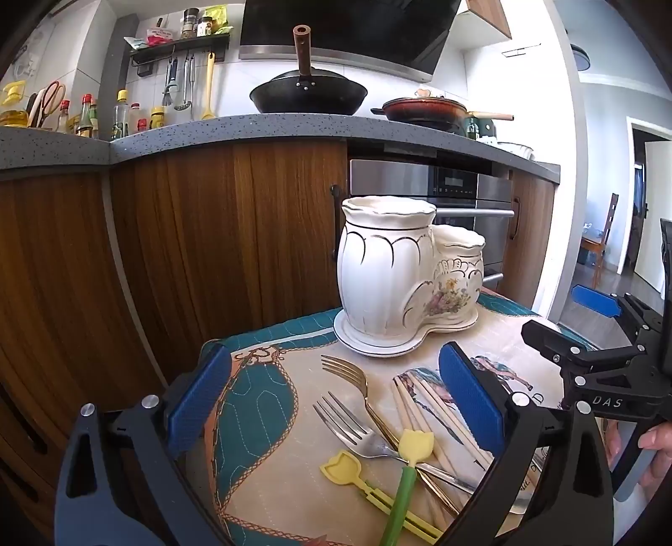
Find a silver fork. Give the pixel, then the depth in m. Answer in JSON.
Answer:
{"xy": [353, 428], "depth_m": 0.172}

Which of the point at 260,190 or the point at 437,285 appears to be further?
the point at 260,190

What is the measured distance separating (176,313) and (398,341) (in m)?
0.435

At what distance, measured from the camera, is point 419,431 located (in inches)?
5.87

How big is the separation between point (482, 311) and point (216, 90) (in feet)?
3.568

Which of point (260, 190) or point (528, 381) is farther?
point (260, 190)

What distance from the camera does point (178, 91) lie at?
641 mm

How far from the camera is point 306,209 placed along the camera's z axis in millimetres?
477

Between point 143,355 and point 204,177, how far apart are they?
1.257 feet

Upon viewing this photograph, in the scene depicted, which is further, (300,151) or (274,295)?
(274,295)

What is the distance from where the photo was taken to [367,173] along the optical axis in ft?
1.612

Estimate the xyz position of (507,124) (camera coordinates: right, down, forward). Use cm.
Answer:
(88.7, -77.0, 92.1)

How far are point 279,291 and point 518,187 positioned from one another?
83.4 cm

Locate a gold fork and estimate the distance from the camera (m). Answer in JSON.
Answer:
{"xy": [357, 378], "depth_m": 0.218}

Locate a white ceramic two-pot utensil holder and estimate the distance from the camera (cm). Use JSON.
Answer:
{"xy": [394, 276], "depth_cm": 20.3}

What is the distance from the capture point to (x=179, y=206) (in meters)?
0.388

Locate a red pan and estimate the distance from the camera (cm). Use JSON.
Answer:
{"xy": [424, 110], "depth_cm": 69.2}

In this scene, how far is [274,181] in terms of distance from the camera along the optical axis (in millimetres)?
435

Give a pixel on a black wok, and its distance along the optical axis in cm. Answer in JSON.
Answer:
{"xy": [308, 97], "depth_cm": 55.5}

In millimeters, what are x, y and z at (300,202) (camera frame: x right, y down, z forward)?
(-59, -136, 468)

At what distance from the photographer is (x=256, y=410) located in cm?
18.6

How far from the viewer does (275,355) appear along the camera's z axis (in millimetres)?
252
